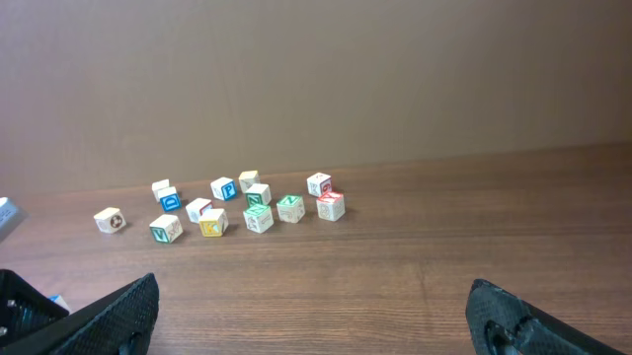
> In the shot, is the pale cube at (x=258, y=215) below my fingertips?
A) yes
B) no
B
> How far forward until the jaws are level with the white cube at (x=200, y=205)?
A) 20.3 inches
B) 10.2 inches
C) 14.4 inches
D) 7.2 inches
C
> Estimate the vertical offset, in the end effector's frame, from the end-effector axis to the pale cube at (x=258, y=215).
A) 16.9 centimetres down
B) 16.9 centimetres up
A
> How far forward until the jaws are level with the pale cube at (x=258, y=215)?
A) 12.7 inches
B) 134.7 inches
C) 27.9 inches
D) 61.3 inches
A
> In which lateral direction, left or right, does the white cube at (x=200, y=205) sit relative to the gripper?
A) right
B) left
B
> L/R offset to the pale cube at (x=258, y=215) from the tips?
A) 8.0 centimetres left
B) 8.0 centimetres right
A
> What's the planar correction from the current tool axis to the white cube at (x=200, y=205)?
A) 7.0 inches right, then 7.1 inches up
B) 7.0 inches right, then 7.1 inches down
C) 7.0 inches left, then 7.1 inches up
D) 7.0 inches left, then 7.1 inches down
D
